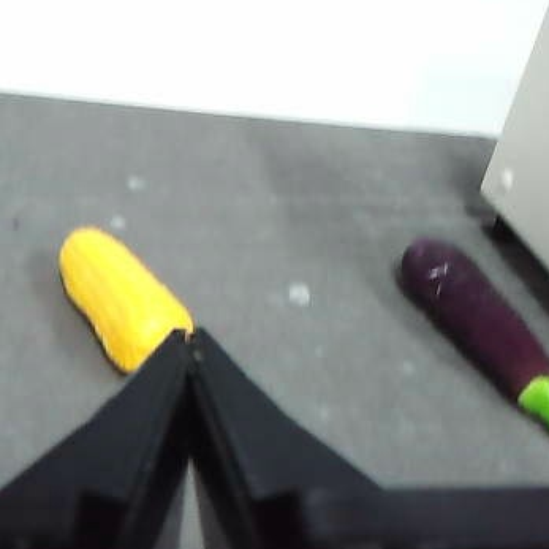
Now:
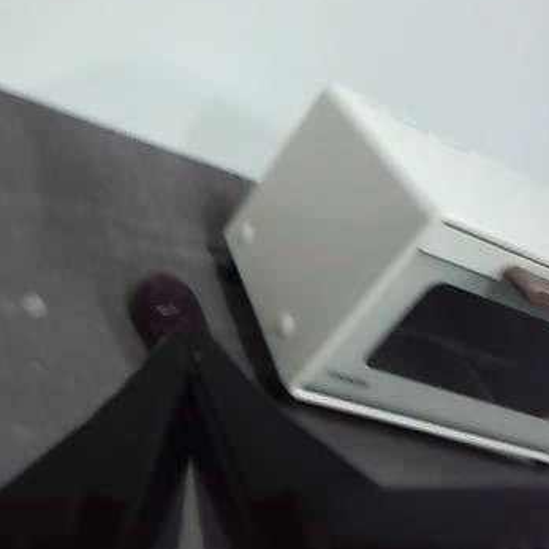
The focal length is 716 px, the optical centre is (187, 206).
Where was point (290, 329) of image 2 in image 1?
out of view
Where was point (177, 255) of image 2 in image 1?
[435, 224]
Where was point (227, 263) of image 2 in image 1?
[492, 222]
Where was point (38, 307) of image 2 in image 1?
[304, 295]
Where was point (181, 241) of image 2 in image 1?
[434, 210]
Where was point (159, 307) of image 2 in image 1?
[428, 273]
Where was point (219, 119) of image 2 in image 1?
[442, 83]
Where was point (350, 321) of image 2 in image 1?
out of view
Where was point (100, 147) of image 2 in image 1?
[325, 142]
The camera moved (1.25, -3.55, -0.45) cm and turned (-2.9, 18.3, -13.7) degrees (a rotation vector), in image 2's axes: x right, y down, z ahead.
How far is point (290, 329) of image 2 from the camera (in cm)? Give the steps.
Same point in image 1: out of view, so can't triangulate
Estimated depth ≈ 53.8 cm
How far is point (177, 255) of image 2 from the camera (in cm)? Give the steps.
Same point in image 1: (435, 224)
Lens distortion: small
Corrected for the turn = (435, 224) rotated by (2.9, -18.3, 13.7) degrees = (193, 216)
Shift in y = 216 − 255 = -39 px
Pixels from centre = 216 − 206 = 10 px
Depth = (focal length × move down − pixels from centre × move ahead) / shift = (716 × (-3.55) − 10 × (-0.45)) / (-39) = (-2541.8 − (-4.5)) / (-39) = -2537.3 / (-39) = 65.1 cm
